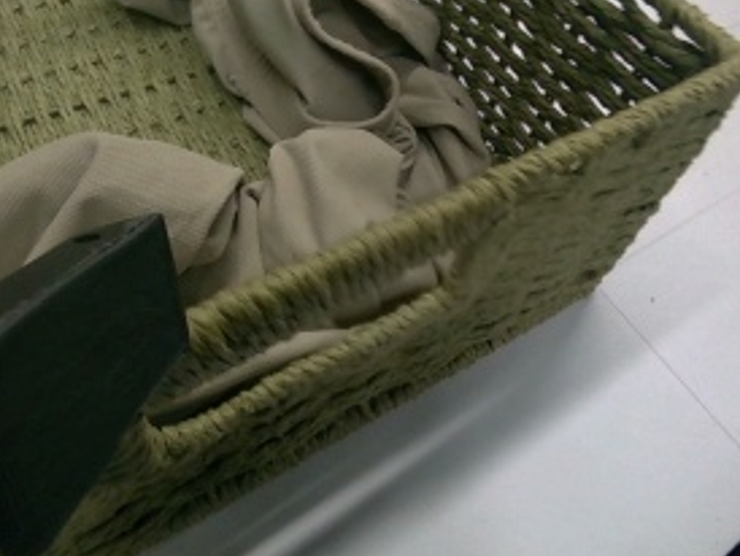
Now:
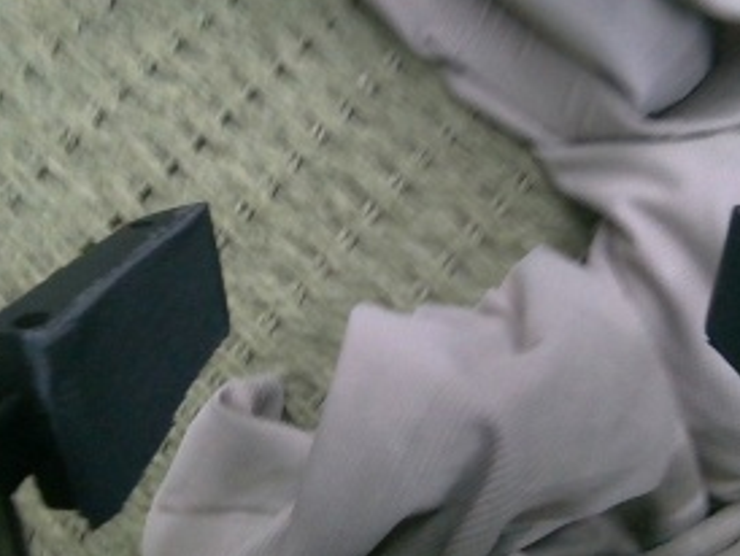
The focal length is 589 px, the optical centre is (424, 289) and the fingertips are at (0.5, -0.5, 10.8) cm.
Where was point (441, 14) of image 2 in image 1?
[242, 69]
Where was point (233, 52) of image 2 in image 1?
[125, 73]
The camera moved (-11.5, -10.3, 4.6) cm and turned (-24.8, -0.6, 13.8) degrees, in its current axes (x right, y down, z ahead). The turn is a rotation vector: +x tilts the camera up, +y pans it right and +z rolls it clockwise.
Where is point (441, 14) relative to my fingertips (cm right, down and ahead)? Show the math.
In image 1: (242, 69)
Lens distortion: small
Corrected for the turn = (242, 69) rotated by (24.8, 0.6, -13.8) degrees = (97, -225)
Parallax in x = 97 − 441 = -344 px
Pixels from centre = 97 − 424 = -327 px
Depth = (focal length × move right − pixels from centre × move ahead) ÷ parallax = (589 × (-11.5) − (-327) × 4.6) ÷ (-344) = (-6773.5 − (-1504.2)) ÷ (-344) = -5269.3 ÷ (-344) = 15.3 cm
Right of the camera = (x − centre x) × depth ÷ focal length = (441 − 424) × 15.3 ÷ 589 = 0.4 cm
Down from the camera = (y − centre y) × depth ÷ focal length = (14 − 289) × 15.3 ÷ 589 = -7.1 cm
Offset = (right, down, depth) − fingertips = (0.4, -7.1, 15.3) − (0.5, -0.5, 10.8) = (-0.1, -6.6, 4.5) cm
Is that point where the fingertips would close? no
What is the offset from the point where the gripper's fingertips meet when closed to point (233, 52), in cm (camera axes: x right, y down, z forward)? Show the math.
In image 1: (125, 73)
Lens distortion: small
Corrected for the turn = (125, 73) rotated by (24.8, 0.6, -13.8) degrees = (-40, -177)
Parallax in x = -40 − 233 = -273 px
Pixels from centre = -40 − 424 = -464 px
Depth = (focal length × move right − pixels from centre × move ahead) ÷ parallax = (589 × (-11.5) − (-464) × 4.6) ÷ (-273) = (-6773.5 − (-2134.4)) ÷ (-273) = -4639.1 ÷ (-273) = 17.0 cm
Right of the camera = (x − centre x) × depth ÷ focal length = (233 − 424) × 17.0 ÷ 589 = -5.5 cm
Down from the camera = (y − centre y) × depth ÷ focal length = (52 − 289) × 17.0 ÷ 589 = -6.8 cm
Offset = (right, down, depth) − fingertips = (-5.5, -6.8, 17.0) − (0.5, -0.5, 10.8) = (-6.0, -6.3, 6.2) cm
Is that point where the fingertips would close? no
